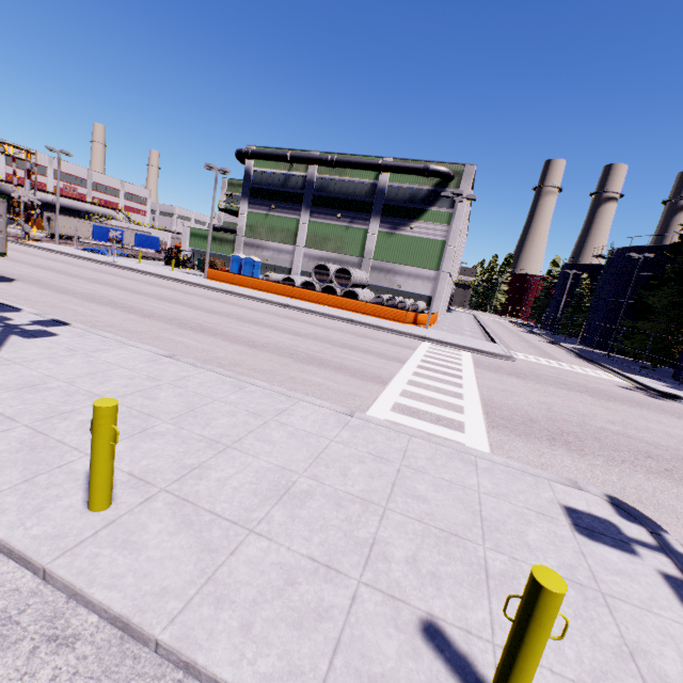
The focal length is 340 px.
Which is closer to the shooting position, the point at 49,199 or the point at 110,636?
the point at 110,636

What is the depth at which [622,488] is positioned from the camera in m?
7.00

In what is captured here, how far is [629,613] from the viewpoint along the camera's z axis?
11.9 ft

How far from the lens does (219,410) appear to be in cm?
638

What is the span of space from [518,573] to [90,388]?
23.7ft

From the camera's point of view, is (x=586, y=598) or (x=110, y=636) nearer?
(x=110, y=636)

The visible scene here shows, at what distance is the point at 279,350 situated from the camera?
1255cm

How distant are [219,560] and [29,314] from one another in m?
10.9

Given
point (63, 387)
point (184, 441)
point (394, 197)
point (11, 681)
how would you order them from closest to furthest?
point (11, 681)
point (184, 441)
point (63, 387)
point (394, 197)

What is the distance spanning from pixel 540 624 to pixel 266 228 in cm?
4149

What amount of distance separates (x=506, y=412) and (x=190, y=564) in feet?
31.9

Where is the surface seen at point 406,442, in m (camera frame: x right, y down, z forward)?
(1.24, 1.94, 6.56)

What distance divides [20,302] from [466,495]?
51.2ft

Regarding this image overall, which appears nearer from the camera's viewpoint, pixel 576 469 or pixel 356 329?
pixel 576 469

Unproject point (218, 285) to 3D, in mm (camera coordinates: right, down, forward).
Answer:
(-10304, -4683, 28547)

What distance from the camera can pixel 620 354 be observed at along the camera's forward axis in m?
38.3

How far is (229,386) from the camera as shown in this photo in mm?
7590

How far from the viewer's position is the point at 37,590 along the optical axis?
2.86 metres

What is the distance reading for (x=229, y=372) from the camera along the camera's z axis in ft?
27.5

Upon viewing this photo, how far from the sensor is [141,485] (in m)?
4.09

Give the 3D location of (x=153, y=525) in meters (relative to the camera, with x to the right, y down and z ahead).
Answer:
(-1.96, 1.91, 3.55)

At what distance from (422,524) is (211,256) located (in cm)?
4398

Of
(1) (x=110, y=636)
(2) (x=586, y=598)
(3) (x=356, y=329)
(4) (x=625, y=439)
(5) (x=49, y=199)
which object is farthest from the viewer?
(5) (x=49, y=199)
